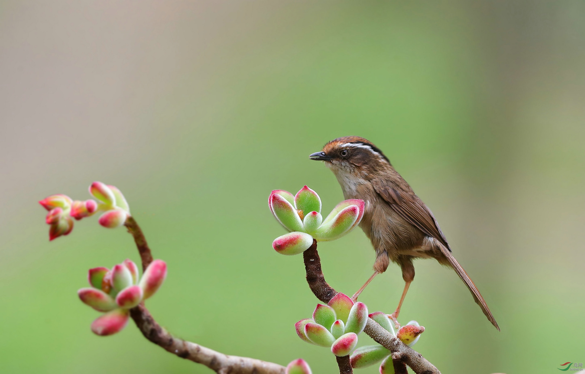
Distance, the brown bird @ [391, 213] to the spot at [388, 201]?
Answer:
0.8 cm.
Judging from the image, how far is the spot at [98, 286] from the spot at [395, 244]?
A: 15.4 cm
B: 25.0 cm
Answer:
A
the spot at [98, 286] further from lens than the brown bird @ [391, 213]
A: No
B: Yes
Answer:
A
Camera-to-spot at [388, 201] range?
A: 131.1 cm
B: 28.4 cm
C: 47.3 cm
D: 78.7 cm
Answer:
B
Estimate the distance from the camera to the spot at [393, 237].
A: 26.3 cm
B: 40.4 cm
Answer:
A
